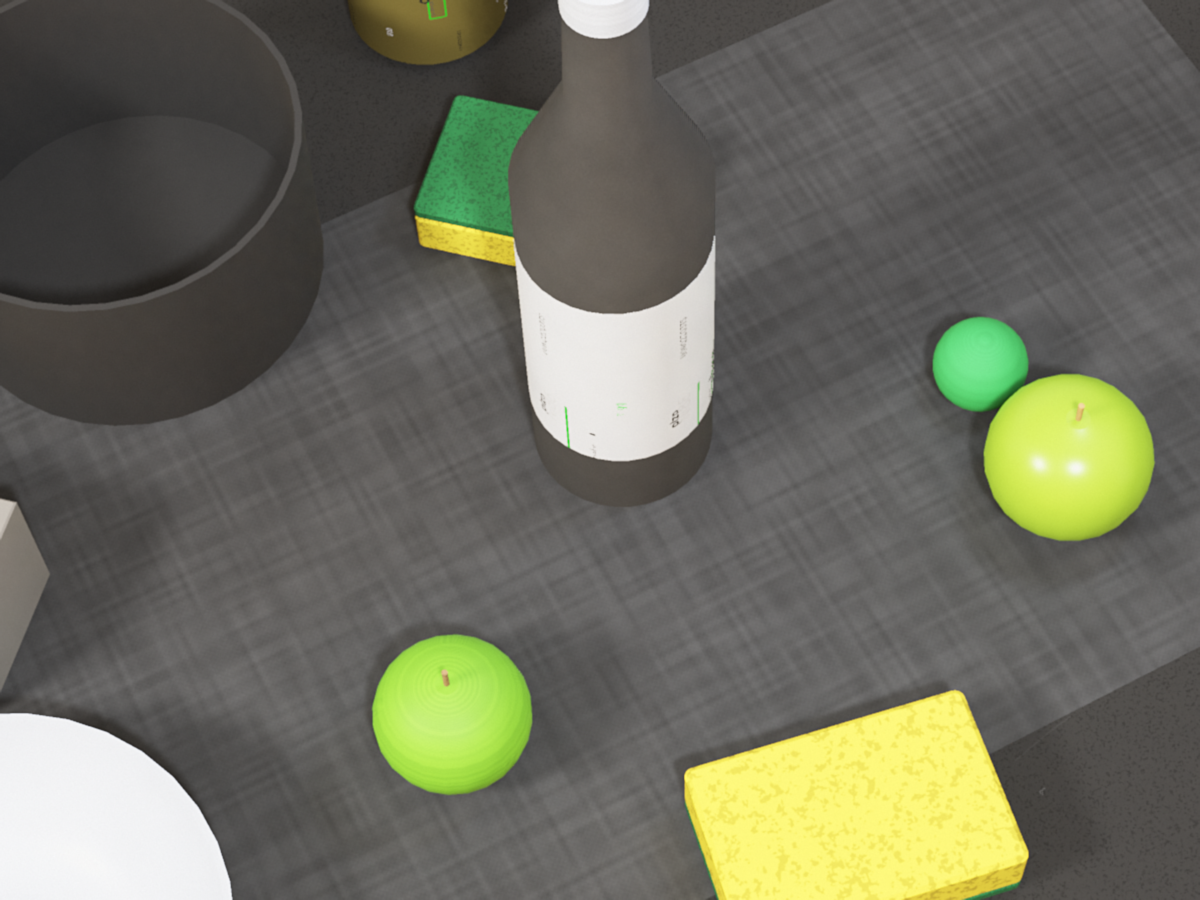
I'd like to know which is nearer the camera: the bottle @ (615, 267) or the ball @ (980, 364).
The bottle
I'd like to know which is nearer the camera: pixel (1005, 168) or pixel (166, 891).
Pixel (166, 891)
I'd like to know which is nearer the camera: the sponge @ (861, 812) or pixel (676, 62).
The sponge @ (861, 812)
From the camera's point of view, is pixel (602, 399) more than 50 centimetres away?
Yes
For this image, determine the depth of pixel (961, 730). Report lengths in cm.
102.4 centimetres
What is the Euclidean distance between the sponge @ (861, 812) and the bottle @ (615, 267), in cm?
23.0 centimetres
